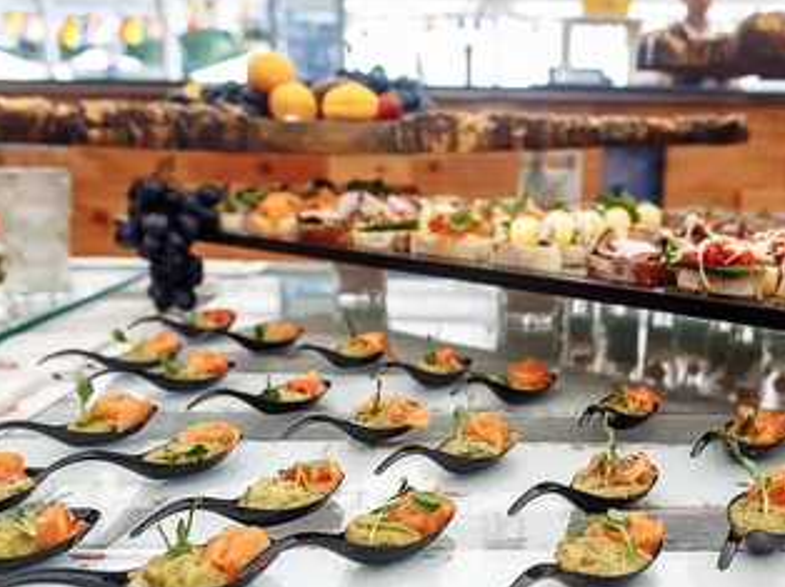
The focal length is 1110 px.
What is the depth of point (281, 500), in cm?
46.9
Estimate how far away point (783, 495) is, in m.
0.465
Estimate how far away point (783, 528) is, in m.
0.449
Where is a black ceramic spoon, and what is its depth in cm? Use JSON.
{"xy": [121, 585], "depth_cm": 40.1}
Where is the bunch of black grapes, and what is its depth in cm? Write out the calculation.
Location: (168, 238)
Endpoints: (166, 183), (176, 308)
Apparent size = √((176 − 166)² + (308 − 183)²) = 125 px
Physical size ≈ 9.5 cm
Depth = focal length × physical size / apparent size = 1110 × 9.5 / 125 = 84.4 cm
